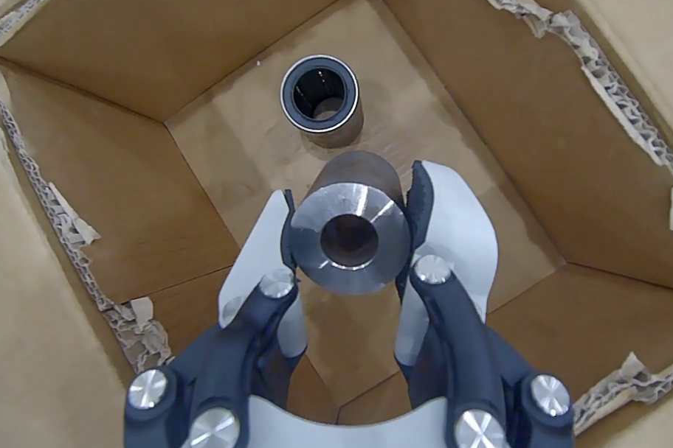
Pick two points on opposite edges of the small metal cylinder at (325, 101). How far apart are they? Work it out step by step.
True size ≈ 5.0 cm
Edges: (282, 109), (359, 95)
Apparent size = √((359 - 282)² + (109 - 95)²) = 78 px
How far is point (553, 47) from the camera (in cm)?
14.6
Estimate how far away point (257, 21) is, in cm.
26.0
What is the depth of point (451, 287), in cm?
8.1
